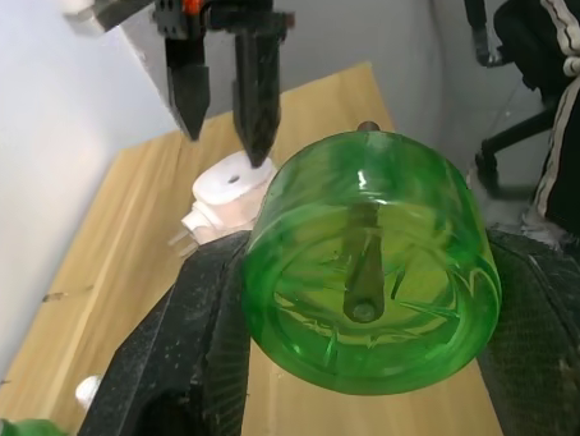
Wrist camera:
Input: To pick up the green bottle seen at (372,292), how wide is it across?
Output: Approximately 3.9 centimeters.
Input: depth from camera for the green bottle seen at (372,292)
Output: Approximately 7.9 centimeters.
